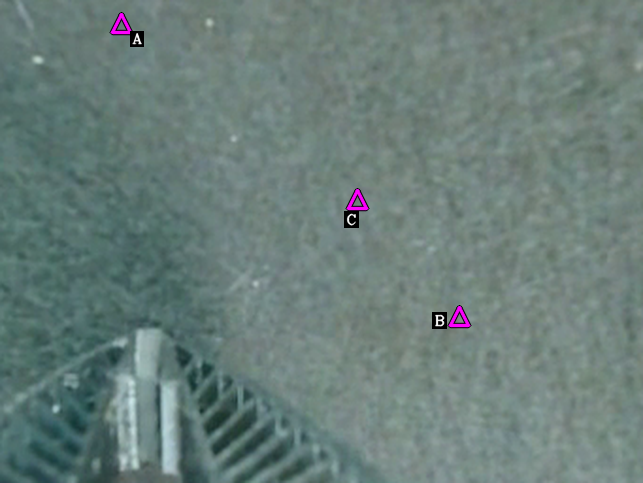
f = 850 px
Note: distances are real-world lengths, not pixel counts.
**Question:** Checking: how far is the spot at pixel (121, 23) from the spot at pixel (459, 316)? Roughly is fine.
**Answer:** ~8 cm

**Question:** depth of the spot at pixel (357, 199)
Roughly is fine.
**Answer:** ~15 cm

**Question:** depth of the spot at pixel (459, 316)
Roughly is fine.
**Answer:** ~16 cm

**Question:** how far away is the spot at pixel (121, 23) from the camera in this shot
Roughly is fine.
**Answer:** ~14 cm

